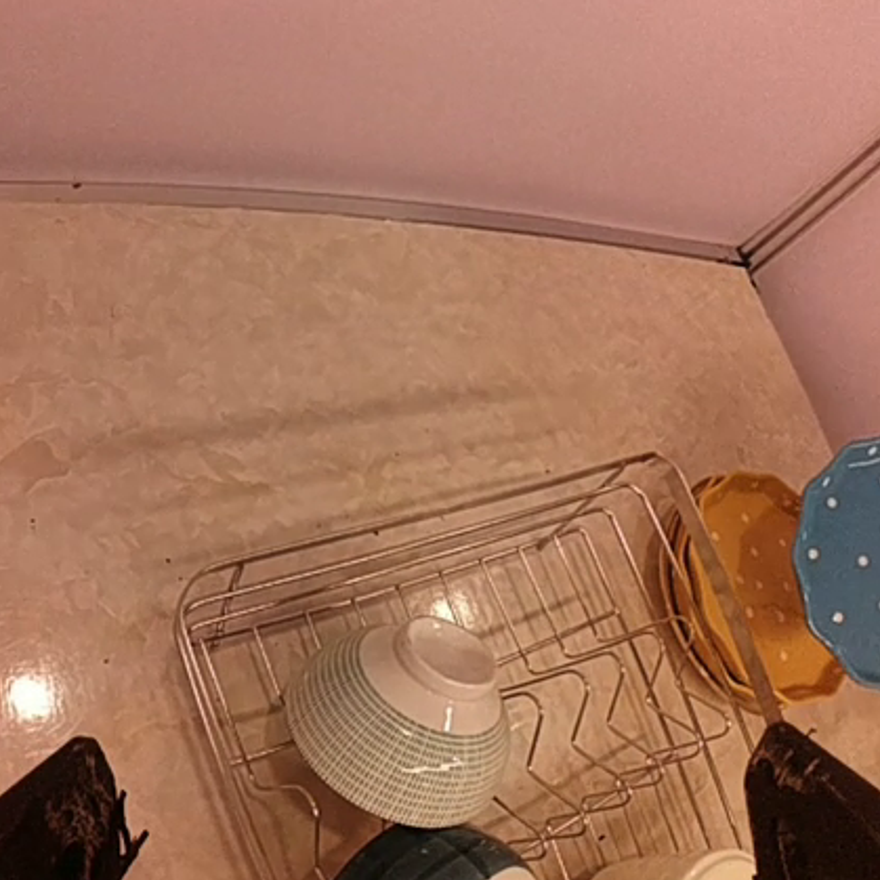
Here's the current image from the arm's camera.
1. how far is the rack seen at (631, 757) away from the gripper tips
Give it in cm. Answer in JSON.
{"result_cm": 42.6}
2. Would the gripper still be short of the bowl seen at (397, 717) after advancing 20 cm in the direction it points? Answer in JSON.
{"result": false}
